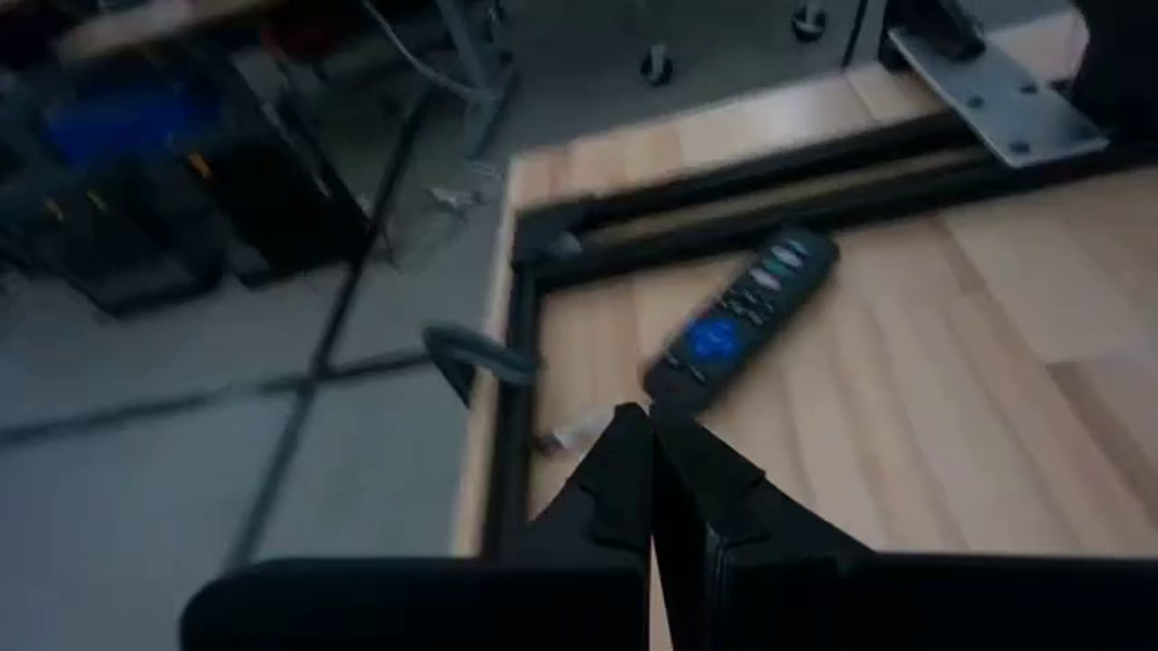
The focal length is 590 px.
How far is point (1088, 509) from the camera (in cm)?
22.0
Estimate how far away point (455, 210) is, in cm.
211.0
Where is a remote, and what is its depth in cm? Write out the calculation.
Pixel: (742, 313)
Edge pixels: (717, 296), (766, 344)
Size in pixels = √((766 − 717)² + (344 − 296)²) = 69 px
Physical size ≈ 3.6 cm
Depth = focal length × physical size / size in pixels = 590 × 3.6 / 69 = 30.8 cm
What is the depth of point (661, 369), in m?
0.30
